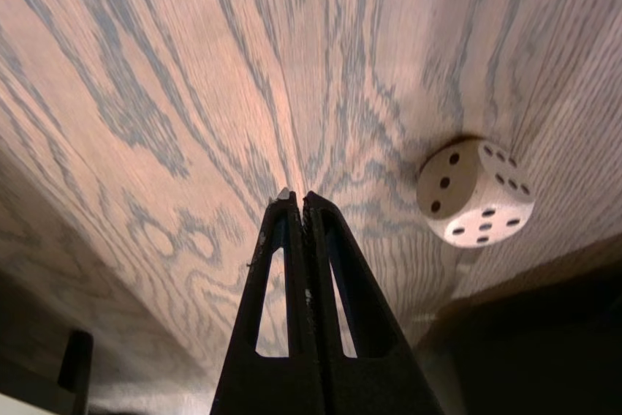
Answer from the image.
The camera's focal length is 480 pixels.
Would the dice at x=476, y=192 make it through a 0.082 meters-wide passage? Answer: Yep.
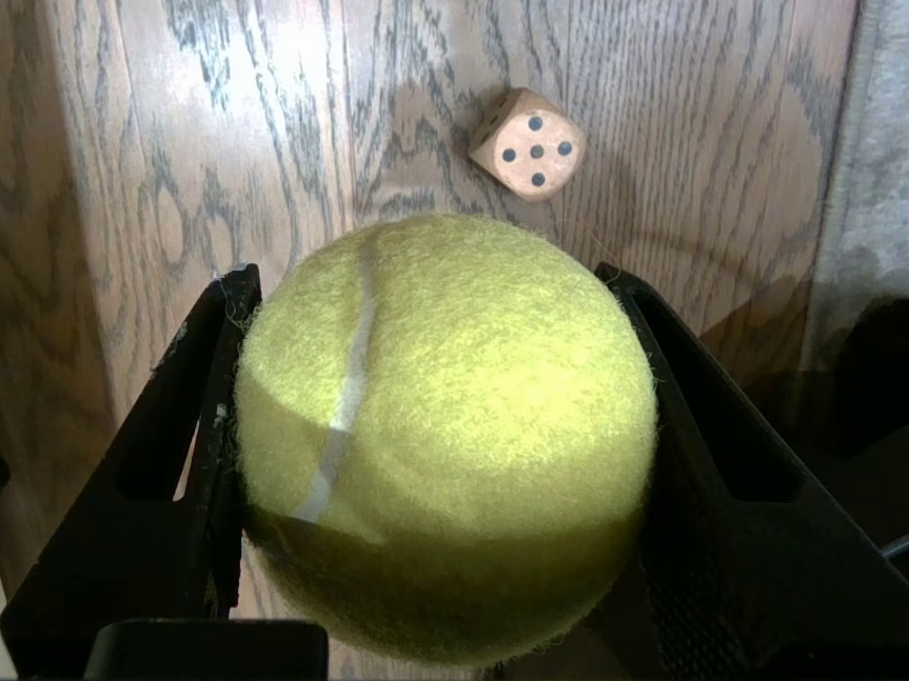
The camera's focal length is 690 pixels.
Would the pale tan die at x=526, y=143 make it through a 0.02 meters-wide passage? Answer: Nope.
